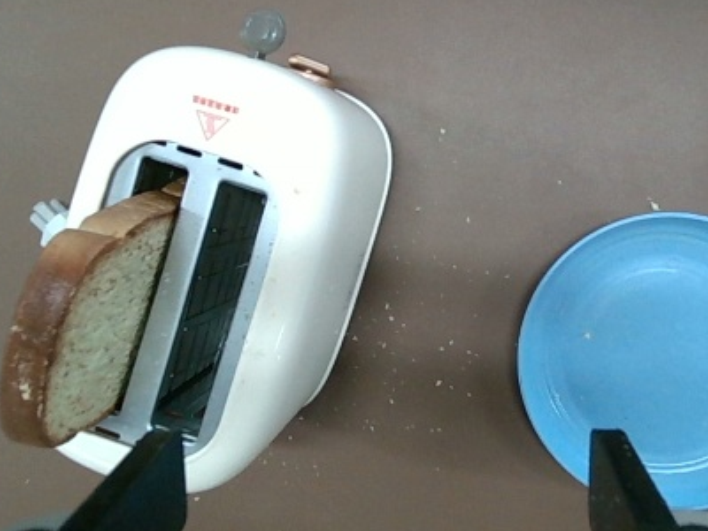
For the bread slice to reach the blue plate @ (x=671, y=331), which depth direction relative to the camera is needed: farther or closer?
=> farther
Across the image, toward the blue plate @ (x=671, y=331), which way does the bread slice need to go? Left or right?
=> right
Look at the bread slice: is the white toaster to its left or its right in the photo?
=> right
